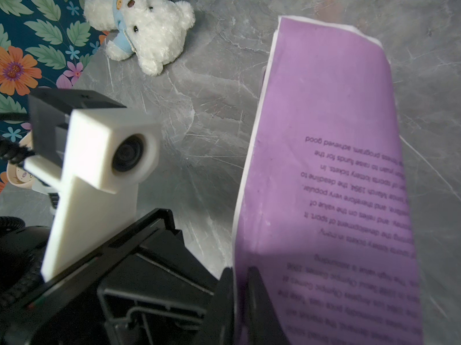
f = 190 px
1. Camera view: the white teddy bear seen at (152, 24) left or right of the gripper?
left
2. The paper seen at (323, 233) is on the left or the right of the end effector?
right
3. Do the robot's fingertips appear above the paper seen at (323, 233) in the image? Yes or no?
no
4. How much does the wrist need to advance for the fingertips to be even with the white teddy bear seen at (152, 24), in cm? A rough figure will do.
approximately 38 centimeters
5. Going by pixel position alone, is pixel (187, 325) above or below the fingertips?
below
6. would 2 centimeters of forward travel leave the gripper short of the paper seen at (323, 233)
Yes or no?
no
